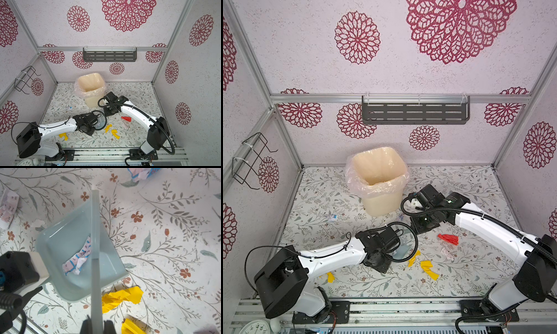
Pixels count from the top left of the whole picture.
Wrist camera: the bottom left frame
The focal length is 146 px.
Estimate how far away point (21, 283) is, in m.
0.125
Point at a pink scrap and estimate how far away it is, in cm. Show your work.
Pixel: (8, 209)
Edges: (1, 228), (13, 191)
Span in the image = sqrt((13 - 1)^2 + (228 - 191)^2) = 39 px
Actual span ≈ 7.3 cm
Depth = focal length * actual span / span in the image = 146 * 7.3 / 39 = 27.3 cm
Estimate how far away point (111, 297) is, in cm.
24.5
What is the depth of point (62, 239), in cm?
26.1
